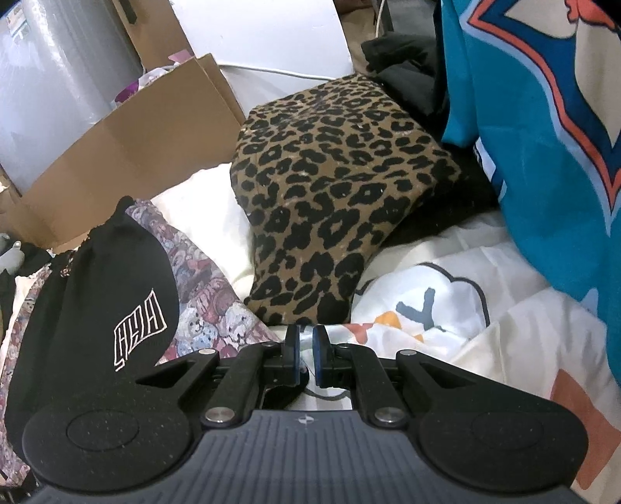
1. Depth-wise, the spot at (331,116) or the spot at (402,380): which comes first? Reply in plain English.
Comparing how far the spot at (331,116) and the spot at (402,380) are from the camera, the nearer is the spot at (402,380).
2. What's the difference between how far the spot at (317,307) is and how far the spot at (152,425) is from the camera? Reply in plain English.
Relative to the spot at (152,425), the spot at (317,307) is further back by 153 mm.
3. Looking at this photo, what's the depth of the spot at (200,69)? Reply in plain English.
In camera coordinates, the spot at (200,69) has a depth of 331 mm.
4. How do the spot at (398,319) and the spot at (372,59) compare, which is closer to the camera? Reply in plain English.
Depth-wise, of the spot at (398,319) and the spot at (372,59), the nearer is the spot at (398,319).
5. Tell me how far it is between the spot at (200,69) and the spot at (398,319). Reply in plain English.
Between the spot at (200,69) and the spot at (398,319), the distance is 413 mm.
